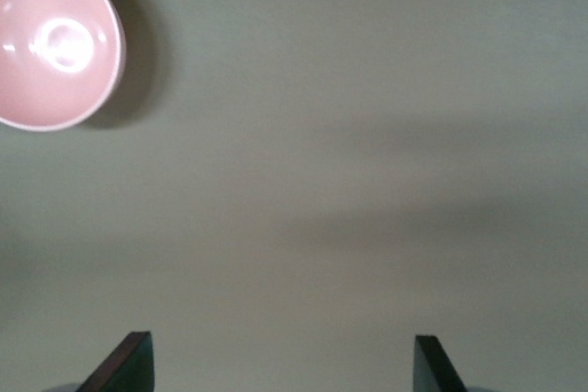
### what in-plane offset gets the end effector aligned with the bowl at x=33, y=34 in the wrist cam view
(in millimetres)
left 225 mm / up 160 mm

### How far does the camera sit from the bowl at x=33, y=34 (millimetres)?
~369 mm

